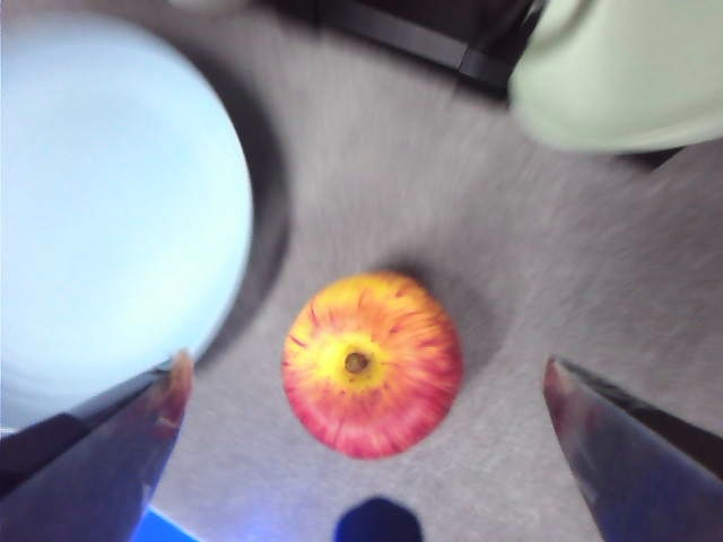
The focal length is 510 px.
<question>What depth does the camera see point (526, 174) at? Roughly is fine. Tell me briefly.</question>
<answer>Around 10 inches.</answer>
<question>How much distance separates the camera from point (310, 474)? Roughly is fine. Tell me briefly.</question>
<answer>Approximately 10 inches.</answer>
<question>Determine whether point (296, 314) is located at a distance greater than 4.3 inches from the camera. Answer yes or no.</question>
<answer>Yes.</answer>
<question>Report the point-to-point distance between point (296, 314) and point (112, 286). Roughly is fine. Tell me briefly.</question>
<answer>Estimated: 4 inches.</answer>
<question>Point (573, 307) is how far from the camera? Roughly is fine. Tell me briefly.</question>
<answer>Depth: 9 inches.</answer>
<question>Point (368, 230) is how far from the camera? Roughly is fine. Tell me briefly.</question>
<answer>About 10 inches.</answer>
